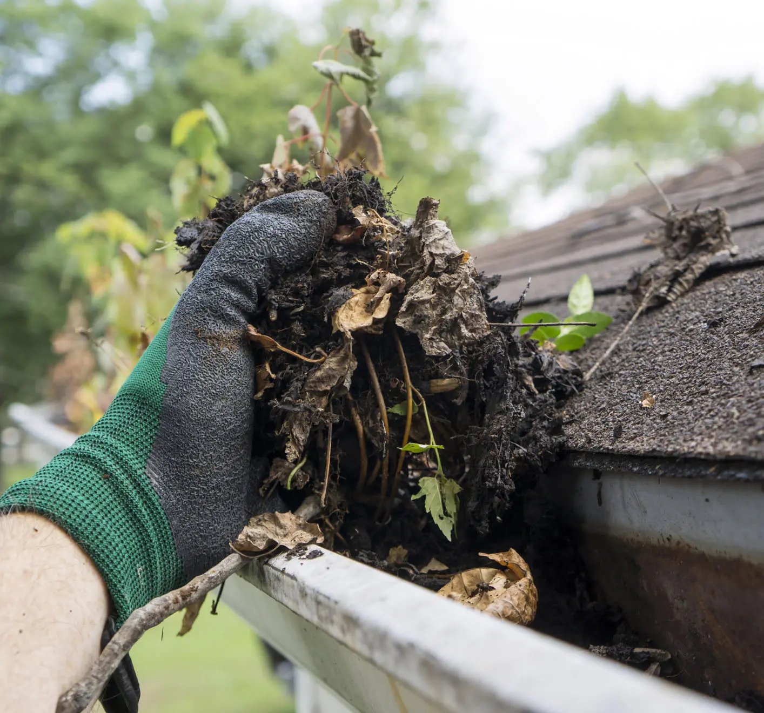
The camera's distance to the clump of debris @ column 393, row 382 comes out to 15.1 in.
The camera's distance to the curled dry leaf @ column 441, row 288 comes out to 15.0 in.
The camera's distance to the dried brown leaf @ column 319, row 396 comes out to 14.7 in.
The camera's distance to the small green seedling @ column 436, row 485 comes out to 15.0 in.
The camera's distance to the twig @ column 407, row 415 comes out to 15.0 in.
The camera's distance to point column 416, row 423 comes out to 15.4 in.
